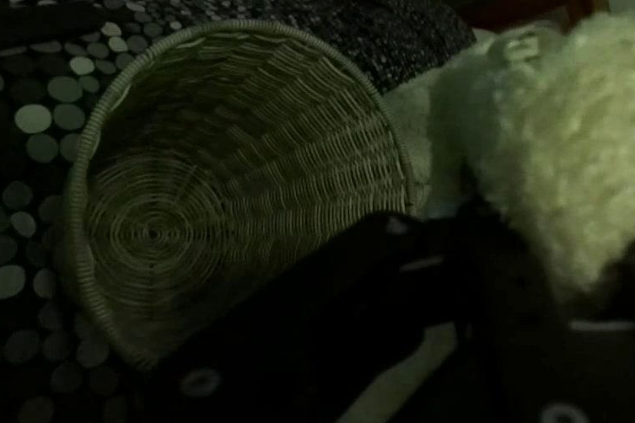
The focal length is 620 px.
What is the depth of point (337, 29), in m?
0.963
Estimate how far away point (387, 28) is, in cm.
101.6
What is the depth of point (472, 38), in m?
1.131
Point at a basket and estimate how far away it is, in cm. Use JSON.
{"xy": [241, 157], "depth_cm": 68.3}
